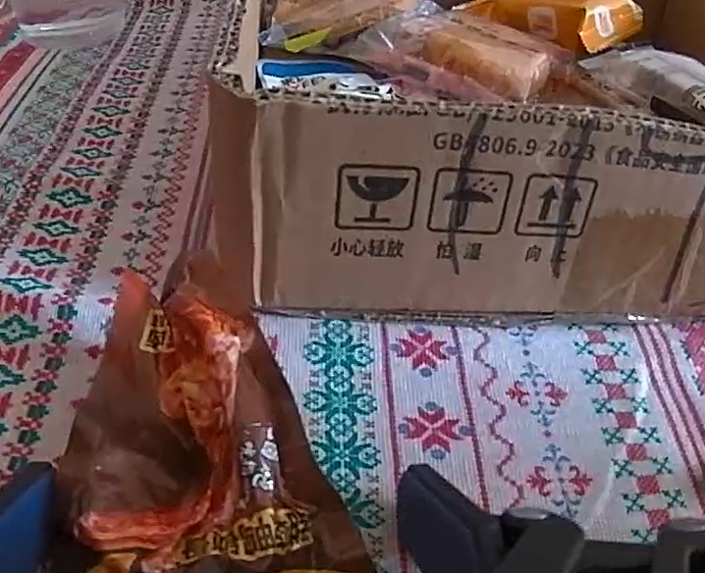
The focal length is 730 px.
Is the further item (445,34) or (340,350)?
(445,34)

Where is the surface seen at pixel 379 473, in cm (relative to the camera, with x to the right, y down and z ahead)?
(0.7, 4.5, 17.3)

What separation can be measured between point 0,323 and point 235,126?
92 millimetres

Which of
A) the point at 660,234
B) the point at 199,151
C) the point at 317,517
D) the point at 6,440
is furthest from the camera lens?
the point at 199,151

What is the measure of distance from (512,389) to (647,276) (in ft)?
0.18

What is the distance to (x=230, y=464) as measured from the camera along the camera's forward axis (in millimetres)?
130

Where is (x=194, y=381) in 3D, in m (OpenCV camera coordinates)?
(-0.031, 0.019, 0.140)

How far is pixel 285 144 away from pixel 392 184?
0.095 ft

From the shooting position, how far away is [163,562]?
116 mm

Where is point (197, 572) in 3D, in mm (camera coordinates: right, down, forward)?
(-25, 48, 115)

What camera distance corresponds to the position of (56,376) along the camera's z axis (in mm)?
184

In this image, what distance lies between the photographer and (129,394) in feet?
0.47

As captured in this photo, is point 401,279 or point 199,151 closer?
point 401,279

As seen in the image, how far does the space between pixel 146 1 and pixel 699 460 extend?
39.4cm

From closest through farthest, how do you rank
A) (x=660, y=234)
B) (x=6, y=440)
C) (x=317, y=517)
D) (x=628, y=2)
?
(x=317, y=517) < (x=6, y=440) < (x=660, y=234) < (x=628, y=2)

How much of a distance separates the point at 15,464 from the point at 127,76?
22.9 centimetres

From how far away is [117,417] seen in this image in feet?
0.46

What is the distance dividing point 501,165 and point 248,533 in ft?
0.36

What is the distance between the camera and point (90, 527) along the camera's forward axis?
119 mm

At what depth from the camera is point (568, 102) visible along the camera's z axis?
31.1 centimetres

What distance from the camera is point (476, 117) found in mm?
171

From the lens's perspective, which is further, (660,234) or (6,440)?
(660,234)

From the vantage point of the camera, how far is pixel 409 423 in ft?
0.61
